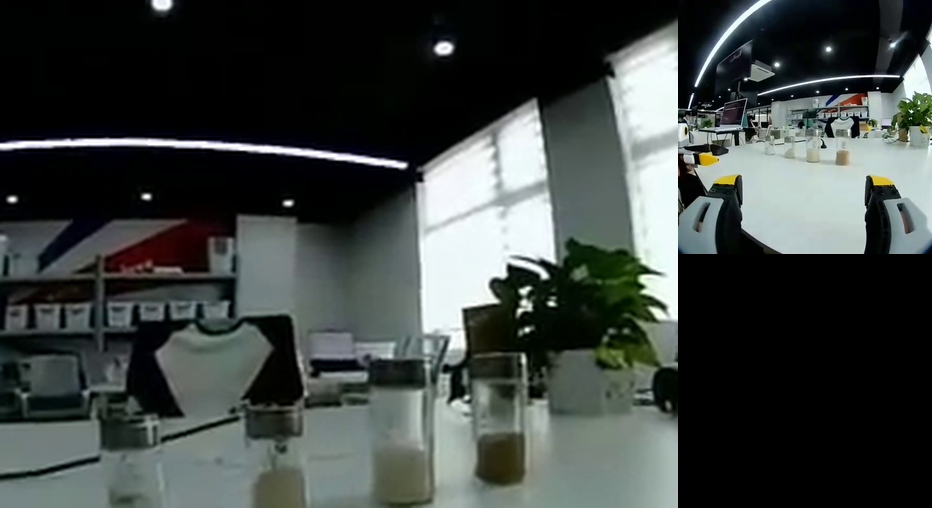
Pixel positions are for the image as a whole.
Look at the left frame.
What's the camera's distance to the spot at pixel (x=8, y=195) (metres)?
Answer:
4.58
Estimate the distance that separates the spot at pixel (x=149, y=421) and the spot at pixel (x=8, y=195). Measure in metres.
Answer:
5.48
At what distance from the camera does the spot at pixel (x=188, y=399) appear (metres)?
Answer:
1.22
